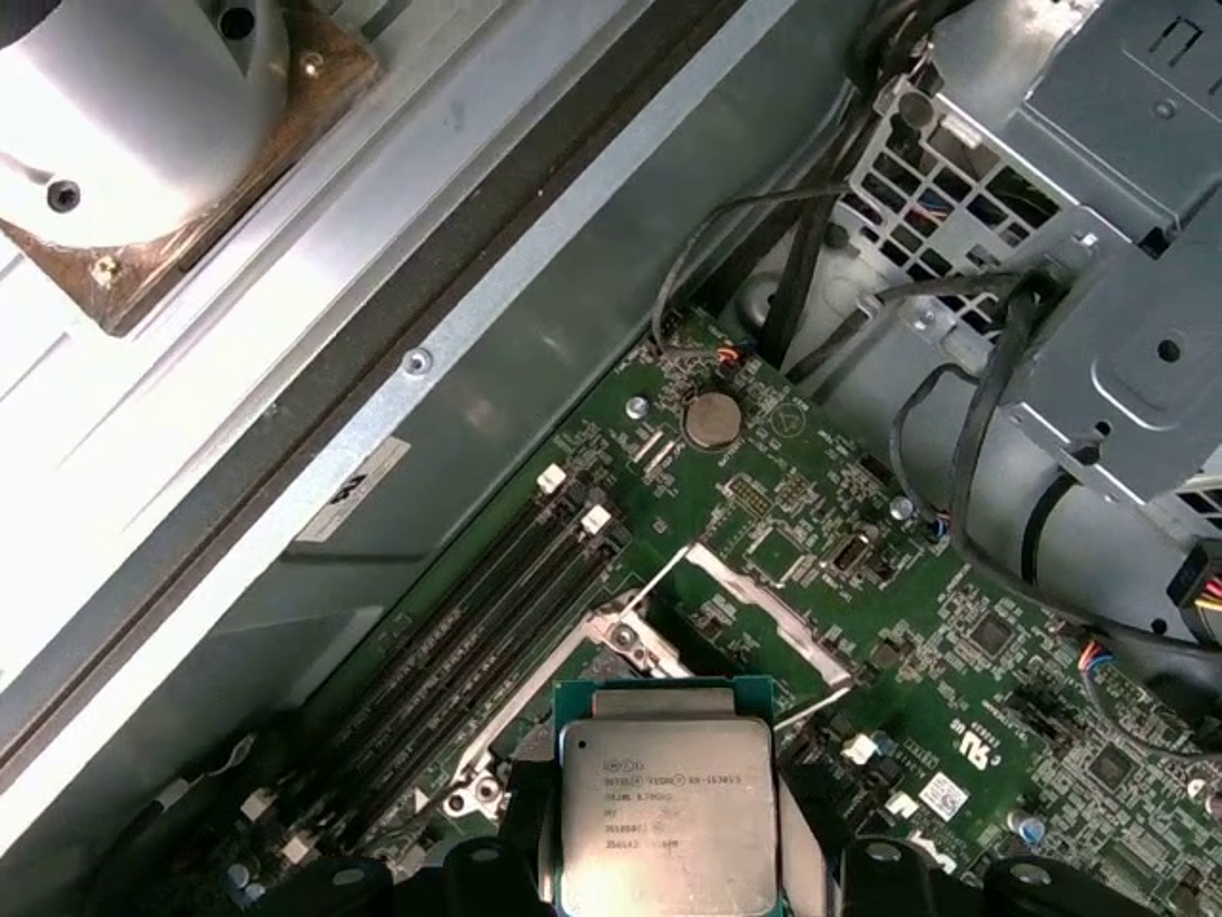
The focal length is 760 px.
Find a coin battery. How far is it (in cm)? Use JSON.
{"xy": [711, 419], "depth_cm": 26.9}
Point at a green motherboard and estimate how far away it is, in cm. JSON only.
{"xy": [955, 650], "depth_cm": 26.2}
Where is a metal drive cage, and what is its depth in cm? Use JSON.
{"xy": [1127, 277], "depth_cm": 19.2}
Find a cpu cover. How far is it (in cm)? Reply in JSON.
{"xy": [768, 608], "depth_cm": 26.4}
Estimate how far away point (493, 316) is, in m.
0.129
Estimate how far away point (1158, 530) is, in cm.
27.8
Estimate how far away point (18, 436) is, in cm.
30.5
